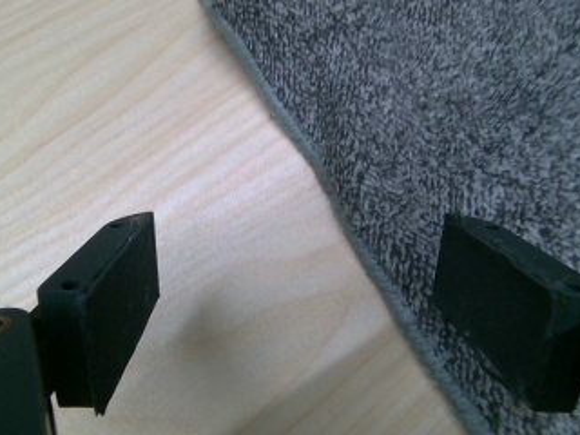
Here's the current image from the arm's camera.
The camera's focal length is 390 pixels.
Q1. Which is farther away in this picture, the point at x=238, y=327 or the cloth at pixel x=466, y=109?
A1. The cloth at pixel x=466, y=109

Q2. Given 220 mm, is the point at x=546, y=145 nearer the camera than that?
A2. Yes

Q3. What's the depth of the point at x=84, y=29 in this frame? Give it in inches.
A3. 6.3 in

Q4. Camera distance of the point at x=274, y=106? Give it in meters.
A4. 0.140 m

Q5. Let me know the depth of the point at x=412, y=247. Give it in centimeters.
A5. 11.9 cm

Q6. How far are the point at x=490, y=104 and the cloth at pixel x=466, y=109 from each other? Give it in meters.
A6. 0.008 m

